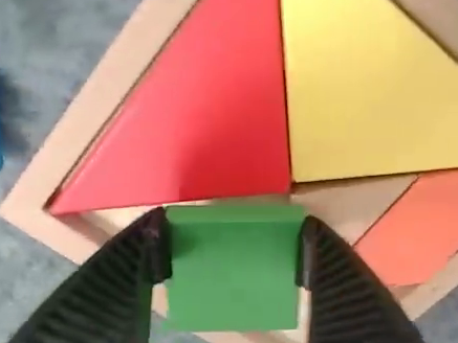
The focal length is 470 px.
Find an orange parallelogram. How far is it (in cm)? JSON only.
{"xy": [439, 216], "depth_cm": 13.4}
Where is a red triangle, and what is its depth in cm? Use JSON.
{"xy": [208, 122], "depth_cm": 12.2}
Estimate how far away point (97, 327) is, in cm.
8.6
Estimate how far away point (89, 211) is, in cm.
14.2
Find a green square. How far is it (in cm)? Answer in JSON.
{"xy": [232, 279], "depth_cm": 12.5}
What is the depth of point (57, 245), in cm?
13.9
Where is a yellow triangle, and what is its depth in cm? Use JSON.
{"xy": [376, 81], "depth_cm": 11.6}
